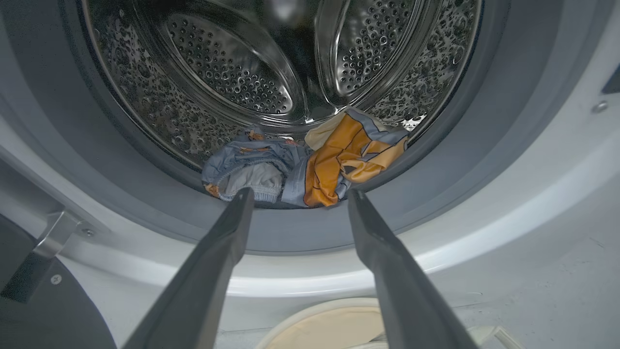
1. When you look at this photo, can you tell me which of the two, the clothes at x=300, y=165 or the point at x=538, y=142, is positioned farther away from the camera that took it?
the clothes at x=300, y=165
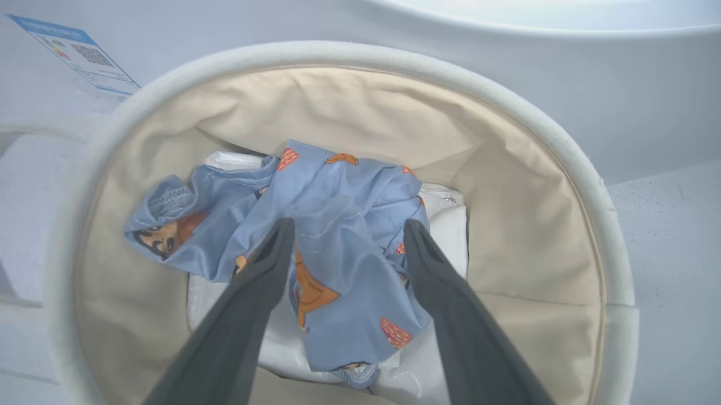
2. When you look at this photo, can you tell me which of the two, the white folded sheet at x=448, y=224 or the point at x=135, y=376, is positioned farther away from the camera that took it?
the white folded sheet at x=448, y=224
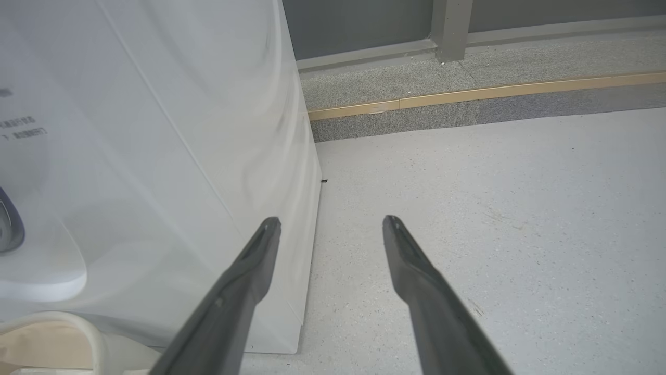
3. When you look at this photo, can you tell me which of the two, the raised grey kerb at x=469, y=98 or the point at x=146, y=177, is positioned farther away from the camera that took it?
the raised grey kerb at x=469, y=98
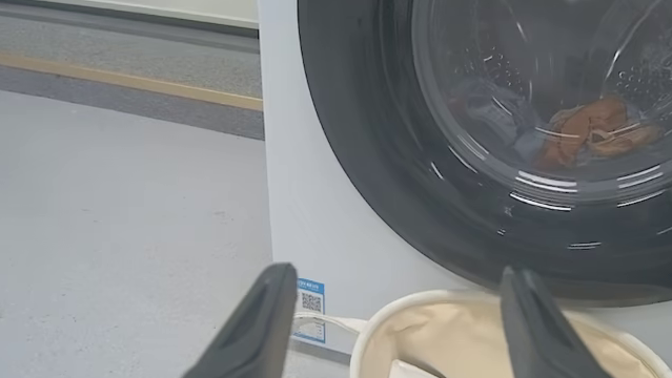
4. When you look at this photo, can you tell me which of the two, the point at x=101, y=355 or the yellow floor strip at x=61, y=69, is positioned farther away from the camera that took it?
the yellow floor strip at x=61, y=69
